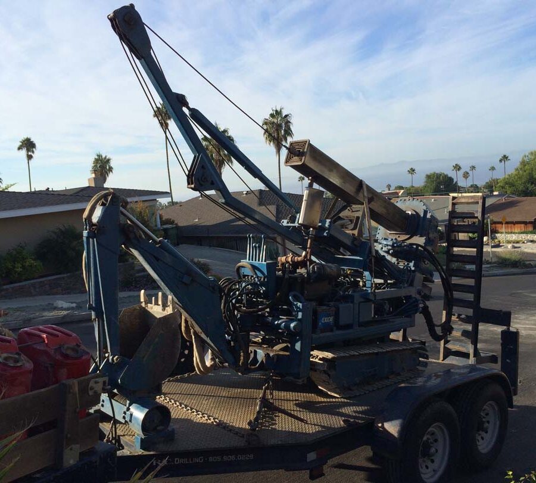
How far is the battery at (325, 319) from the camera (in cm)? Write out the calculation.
Edge pixels: (325, 306), (325, 332)
Real span ≈ 25.3 cm
Span in the image = 332 − 306 = 26 px
Focal length ≈ 530 px
Depth = focal length × real span / span in the image = 530 × 25.3 / 26 = 515.7 cm
